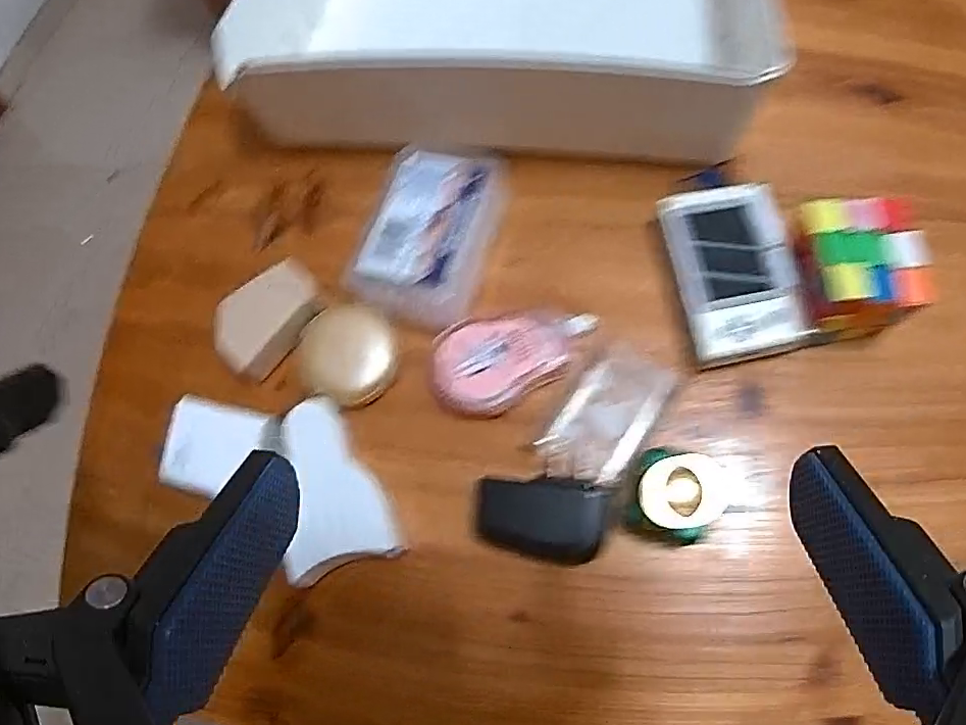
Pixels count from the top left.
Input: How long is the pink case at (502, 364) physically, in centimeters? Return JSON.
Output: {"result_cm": 6.7}
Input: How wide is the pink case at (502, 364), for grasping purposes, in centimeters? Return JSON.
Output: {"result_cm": 4.2}
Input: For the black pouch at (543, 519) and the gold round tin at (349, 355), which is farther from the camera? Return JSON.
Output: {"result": "gold round tin"}
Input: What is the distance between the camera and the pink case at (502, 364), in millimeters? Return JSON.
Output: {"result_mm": 288}
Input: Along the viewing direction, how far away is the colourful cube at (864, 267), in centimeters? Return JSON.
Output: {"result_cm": 25.8}
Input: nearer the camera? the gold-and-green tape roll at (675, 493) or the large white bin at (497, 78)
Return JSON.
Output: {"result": "gold-and-green tape roll"}
